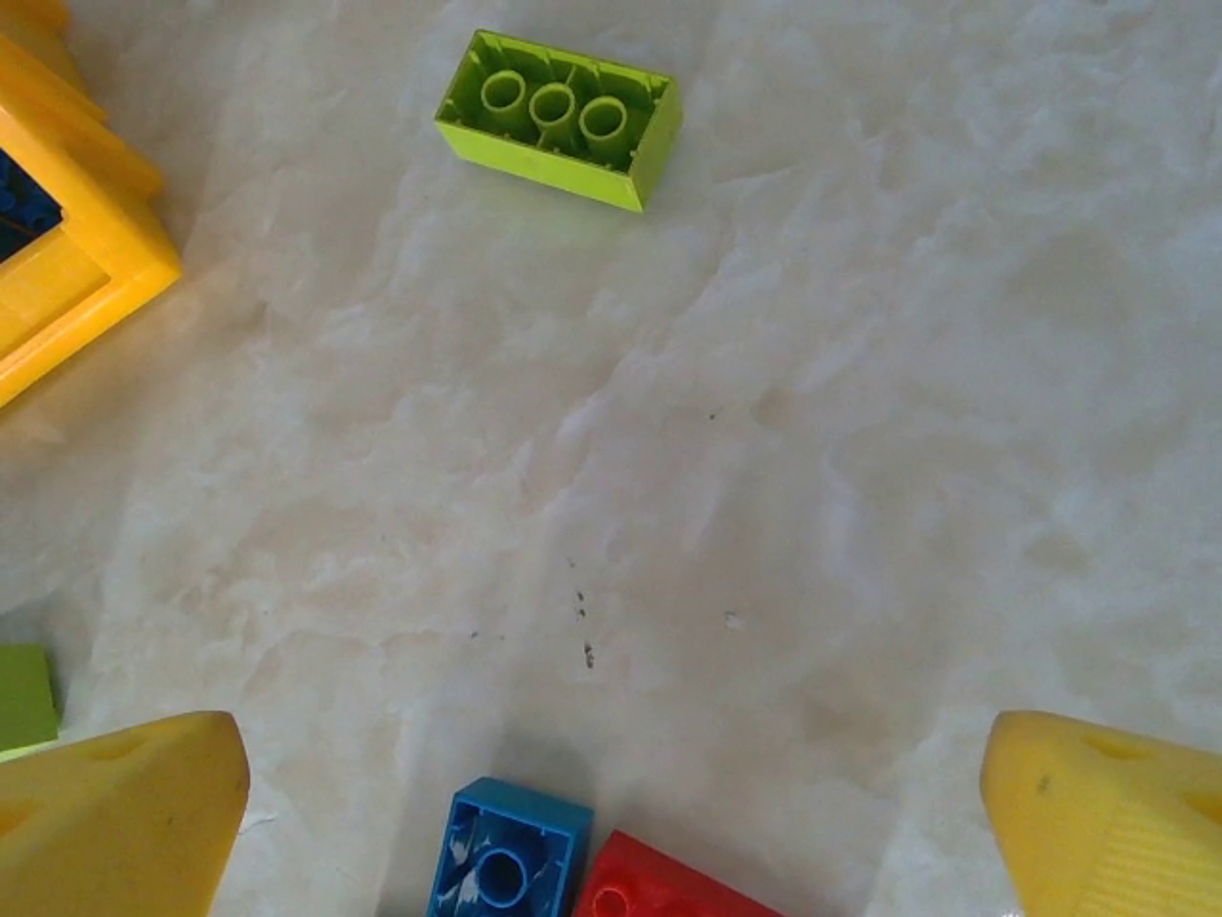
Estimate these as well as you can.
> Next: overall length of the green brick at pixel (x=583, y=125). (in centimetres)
6.6 cm
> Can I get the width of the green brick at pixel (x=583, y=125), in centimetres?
3.6 cm
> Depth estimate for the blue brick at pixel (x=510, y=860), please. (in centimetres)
18.3 cm
